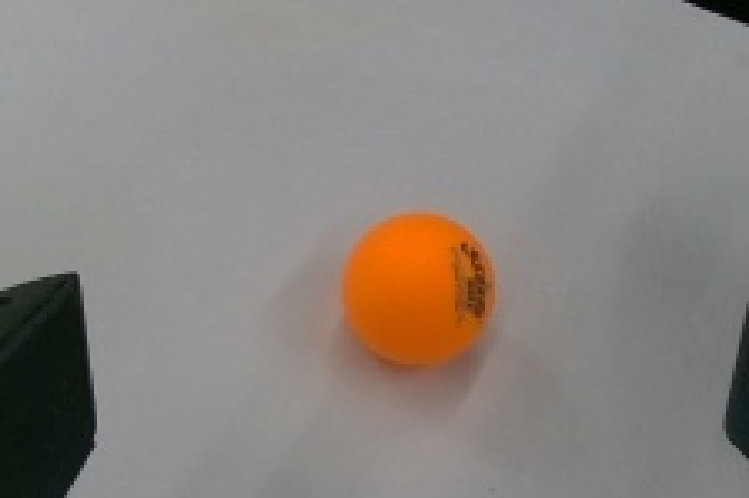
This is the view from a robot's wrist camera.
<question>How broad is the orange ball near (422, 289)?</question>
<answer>~3.8 centimetres.</answer>
